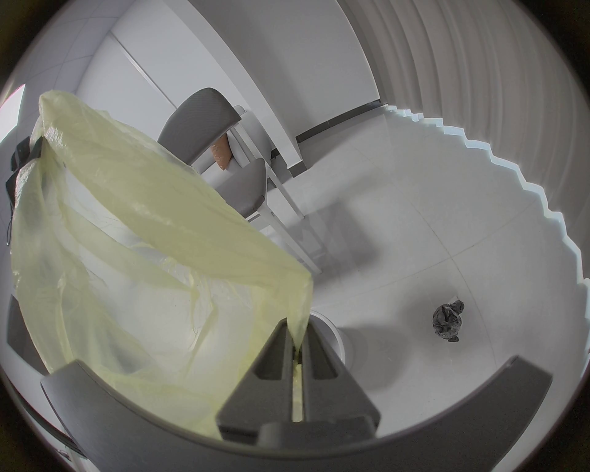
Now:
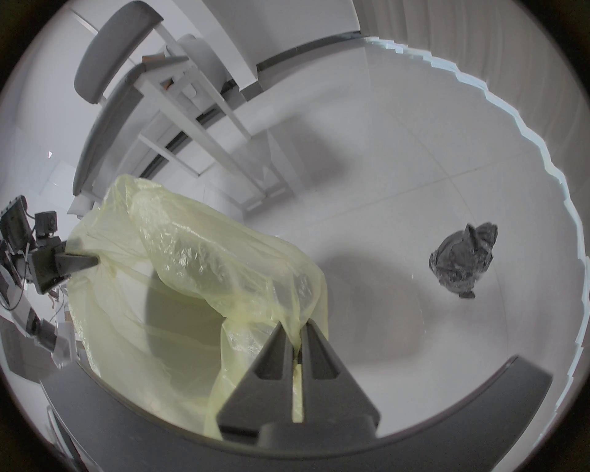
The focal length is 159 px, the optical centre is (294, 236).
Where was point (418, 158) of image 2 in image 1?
[429, 244]
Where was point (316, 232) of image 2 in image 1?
[359, 300]
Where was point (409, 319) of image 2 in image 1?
[419, 356]
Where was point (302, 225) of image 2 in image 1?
[349, 295]
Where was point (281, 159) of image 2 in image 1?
[331, 241]
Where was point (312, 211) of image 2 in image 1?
[356, 285]
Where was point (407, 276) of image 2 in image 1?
[418, 329]
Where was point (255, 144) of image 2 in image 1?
[307, 223]
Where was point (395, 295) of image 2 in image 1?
[409, 341]
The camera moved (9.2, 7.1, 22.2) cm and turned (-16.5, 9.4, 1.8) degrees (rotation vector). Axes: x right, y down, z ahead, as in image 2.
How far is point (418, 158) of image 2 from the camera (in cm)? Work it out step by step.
In image 1: (429, 244)
Lens distortion: too large to triangulate
Depth by eye ≈ 33.1 cm
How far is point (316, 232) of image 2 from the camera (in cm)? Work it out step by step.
In image 1: (359, 300)
Lens distortion: too large to triangulate
Depth by eye ≈ 37.7 cm
